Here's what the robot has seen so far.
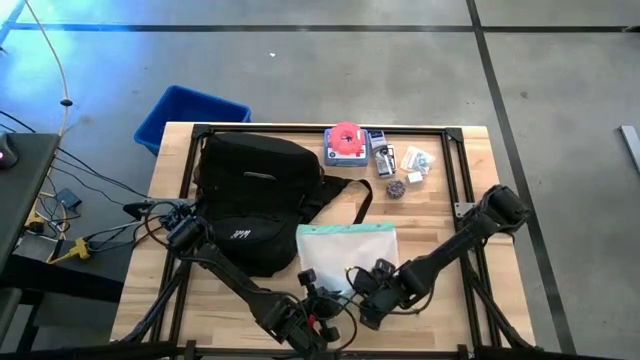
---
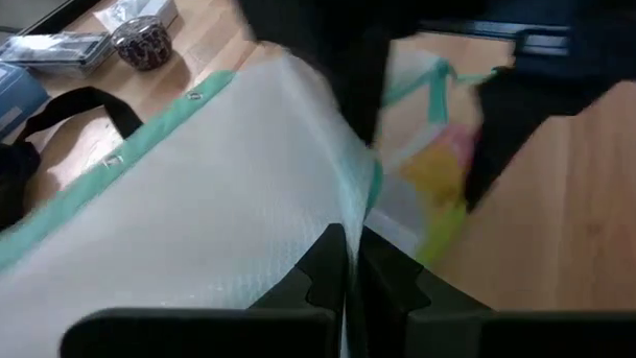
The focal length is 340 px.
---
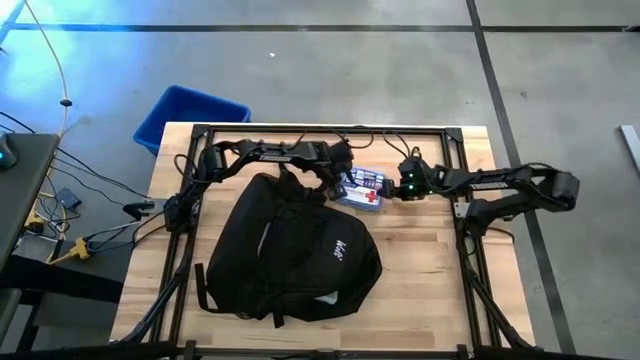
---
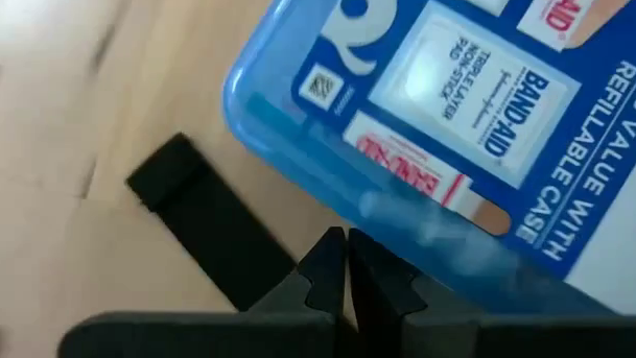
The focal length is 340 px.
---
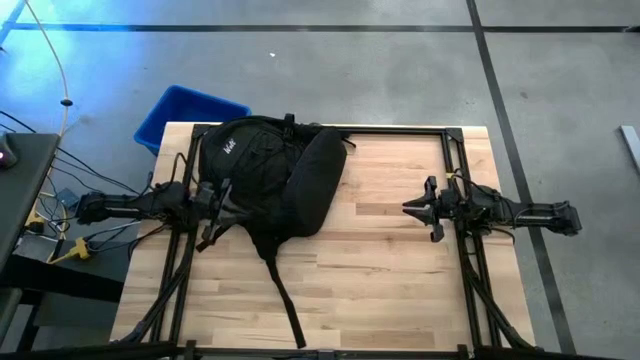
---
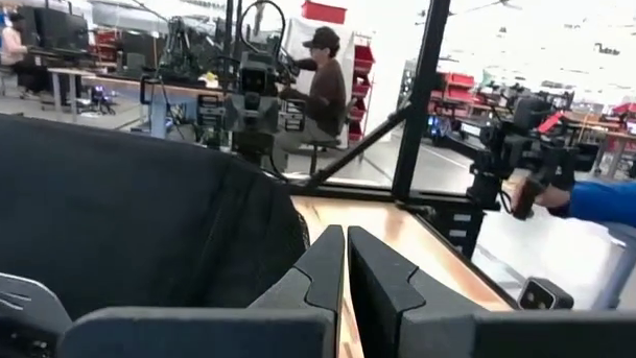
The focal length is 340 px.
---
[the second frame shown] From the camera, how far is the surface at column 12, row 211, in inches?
11.4in
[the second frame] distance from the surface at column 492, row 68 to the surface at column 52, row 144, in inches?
17.8in
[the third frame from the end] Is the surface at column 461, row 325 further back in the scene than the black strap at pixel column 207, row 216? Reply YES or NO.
NO
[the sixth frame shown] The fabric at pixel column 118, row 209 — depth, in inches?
8.4in
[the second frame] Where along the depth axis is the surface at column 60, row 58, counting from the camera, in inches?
16.5in
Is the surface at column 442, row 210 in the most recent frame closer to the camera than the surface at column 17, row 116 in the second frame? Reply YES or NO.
NO
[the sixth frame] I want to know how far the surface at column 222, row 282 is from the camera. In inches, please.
8.7in
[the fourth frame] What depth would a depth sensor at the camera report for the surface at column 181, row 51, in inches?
4.5in
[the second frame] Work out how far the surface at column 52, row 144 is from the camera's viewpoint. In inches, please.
14.2in
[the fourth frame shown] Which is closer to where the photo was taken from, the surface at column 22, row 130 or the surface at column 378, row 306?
the surface at column 378, row 306
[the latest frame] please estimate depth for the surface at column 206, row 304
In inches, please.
8.5in
